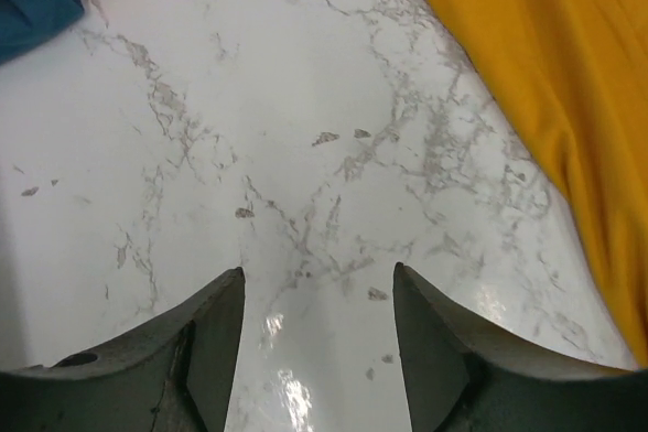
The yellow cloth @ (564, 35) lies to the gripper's right.
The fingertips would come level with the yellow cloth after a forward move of 143 millimetres.
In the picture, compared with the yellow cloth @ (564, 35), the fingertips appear lower.
